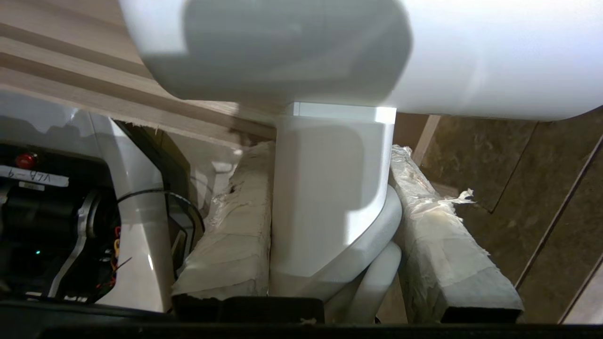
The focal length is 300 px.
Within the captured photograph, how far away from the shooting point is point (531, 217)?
37.6cm

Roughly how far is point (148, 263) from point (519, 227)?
2.120 ft

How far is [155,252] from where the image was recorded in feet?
2.024

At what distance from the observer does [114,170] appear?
539 mm

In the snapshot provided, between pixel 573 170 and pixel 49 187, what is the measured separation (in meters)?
0.789

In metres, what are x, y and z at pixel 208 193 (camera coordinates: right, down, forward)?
(-0.255, 0.064, 0.825)

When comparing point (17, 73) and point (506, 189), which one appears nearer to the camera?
point (17, 73)

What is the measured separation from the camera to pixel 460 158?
0.538m

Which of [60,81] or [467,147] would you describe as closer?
[60,81]

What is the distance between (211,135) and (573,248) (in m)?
0.402

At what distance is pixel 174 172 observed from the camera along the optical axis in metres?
0.650

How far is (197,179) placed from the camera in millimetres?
816

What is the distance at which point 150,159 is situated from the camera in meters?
0.561

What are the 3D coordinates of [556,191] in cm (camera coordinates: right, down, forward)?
(29.5, 2.5, 35.2)

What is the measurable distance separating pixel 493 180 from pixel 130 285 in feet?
2.295

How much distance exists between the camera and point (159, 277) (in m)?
0.635

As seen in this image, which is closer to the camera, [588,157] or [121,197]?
[588,157]
